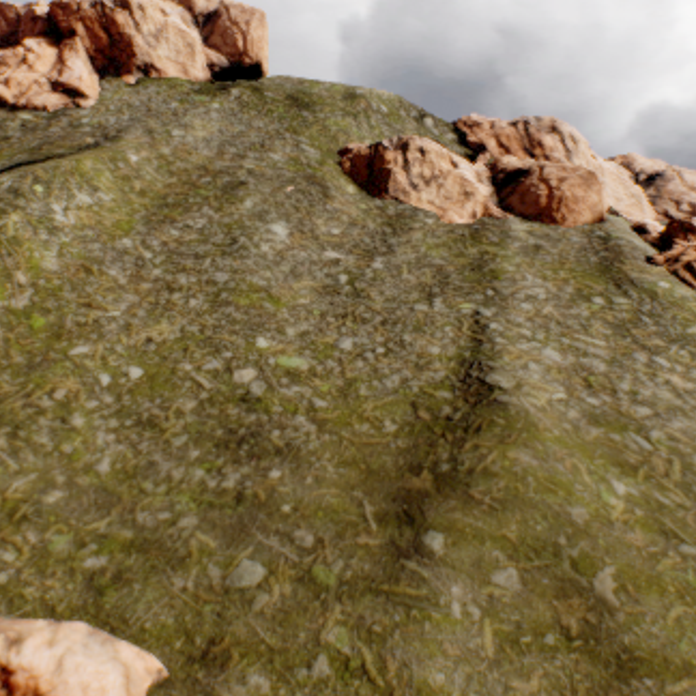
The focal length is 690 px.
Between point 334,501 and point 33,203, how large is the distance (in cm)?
3072

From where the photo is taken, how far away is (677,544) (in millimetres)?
26911

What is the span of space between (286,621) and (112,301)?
24497mm

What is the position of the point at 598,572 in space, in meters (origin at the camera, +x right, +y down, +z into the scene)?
(8.58, 7.43, 25.21)

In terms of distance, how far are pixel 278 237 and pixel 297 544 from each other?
2869 centimetres

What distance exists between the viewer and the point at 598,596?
24.4m

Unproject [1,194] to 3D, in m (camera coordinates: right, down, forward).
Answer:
(-22.92, -10.28, 44.40)

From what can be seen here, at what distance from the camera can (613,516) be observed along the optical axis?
27.5m

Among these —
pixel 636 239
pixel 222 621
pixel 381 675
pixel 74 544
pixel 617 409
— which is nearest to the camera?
pixel 381 675

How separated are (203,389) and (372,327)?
11143 millimetres

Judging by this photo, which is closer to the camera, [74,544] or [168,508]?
[74,544]

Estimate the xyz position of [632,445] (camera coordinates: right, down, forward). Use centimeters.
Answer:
(1283, 415, 3213)

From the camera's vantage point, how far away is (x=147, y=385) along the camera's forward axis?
1399 inches

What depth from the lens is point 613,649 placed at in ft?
74.2

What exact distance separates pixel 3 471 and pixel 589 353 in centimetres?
2964

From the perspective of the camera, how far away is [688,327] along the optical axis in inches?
1694

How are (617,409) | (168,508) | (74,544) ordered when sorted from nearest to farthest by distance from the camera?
(74,544) → (168,508) → (617,409)

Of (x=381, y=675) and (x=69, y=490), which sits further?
(x=69, y=490)

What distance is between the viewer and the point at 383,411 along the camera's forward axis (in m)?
34.0

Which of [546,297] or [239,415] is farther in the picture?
[546,297]

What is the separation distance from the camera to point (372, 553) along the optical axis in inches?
1016

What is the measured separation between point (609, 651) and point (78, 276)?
34009 millimetres

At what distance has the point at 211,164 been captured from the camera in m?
61.1
